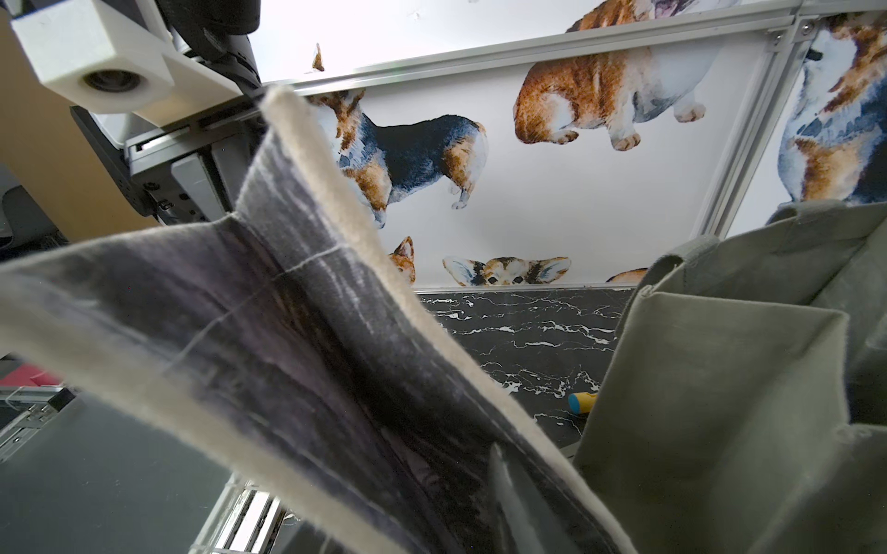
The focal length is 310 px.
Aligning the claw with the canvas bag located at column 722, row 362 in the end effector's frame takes 20 centimeters right and 5 centimeters down.
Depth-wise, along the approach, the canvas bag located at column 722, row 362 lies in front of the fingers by 10 centimeters.
